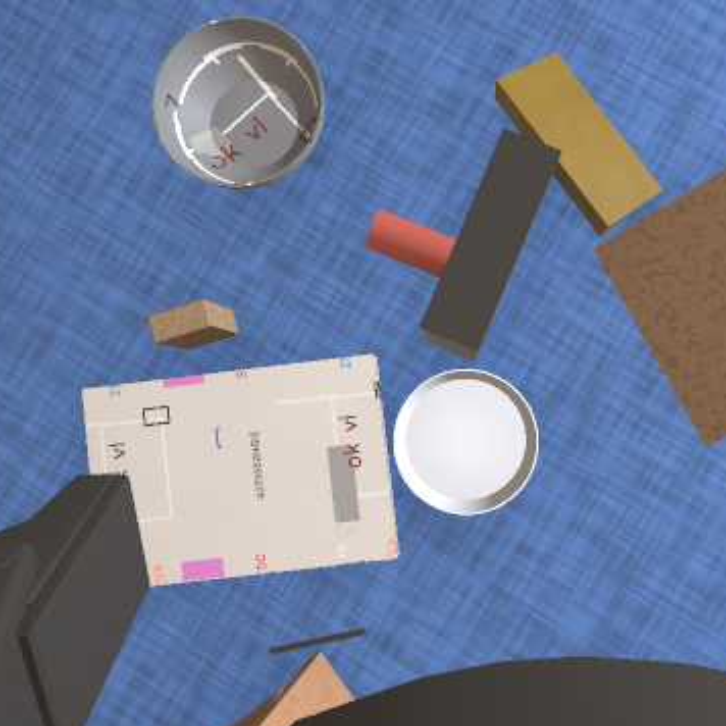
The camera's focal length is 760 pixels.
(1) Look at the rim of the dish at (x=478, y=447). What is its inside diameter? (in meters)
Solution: 0.08 metres
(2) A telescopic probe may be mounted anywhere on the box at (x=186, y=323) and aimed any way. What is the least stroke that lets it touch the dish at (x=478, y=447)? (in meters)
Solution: 0.12 metres
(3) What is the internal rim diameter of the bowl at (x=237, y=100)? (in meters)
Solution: 0.10 metres
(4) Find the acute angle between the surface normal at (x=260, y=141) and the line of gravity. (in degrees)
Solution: 0 degrees
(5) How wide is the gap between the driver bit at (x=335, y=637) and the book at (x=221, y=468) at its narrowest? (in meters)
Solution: 0.04 metres
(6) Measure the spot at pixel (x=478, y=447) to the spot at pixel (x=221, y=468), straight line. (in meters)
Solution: 0.16 metres
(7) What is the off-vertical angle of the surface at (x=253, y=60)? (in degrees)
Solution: 44 degrees
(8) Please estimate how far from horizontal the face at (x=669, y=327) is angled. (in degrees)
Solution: 24 degrees
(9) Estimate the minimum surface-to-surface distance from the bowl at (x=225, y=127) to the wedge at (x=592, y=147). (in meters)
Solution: 0.10 metres
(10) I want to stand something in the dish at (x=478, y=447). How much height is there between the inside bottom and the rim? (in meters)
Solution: 0.03 metres
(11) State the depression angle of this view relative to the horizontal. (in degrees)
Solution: 82 degrees
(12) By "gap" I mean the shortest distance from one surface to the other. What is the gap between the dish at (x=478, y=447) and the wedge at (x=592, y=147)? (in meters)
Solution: 0.11 metres
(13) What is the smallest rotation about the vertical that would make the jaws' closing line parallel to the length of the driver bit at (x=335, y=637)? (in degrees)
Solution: 12 degrees
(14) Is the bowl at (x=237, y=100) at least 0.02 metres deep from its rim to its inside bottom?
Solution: Yes
